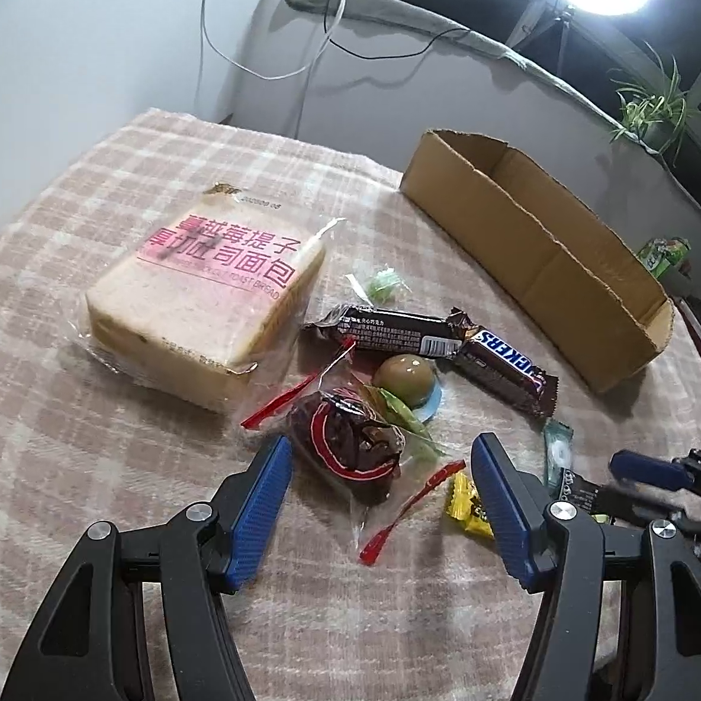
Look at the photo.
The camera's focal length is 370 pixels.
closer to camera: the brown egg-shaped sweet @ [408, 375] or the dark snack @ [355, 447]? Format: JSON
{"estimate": "dark snack"}
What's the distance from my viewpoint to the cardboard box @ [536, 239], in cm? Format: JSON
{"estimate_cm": 23.1}
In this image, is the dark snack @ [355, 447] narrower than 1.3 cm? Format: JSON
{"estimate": false}
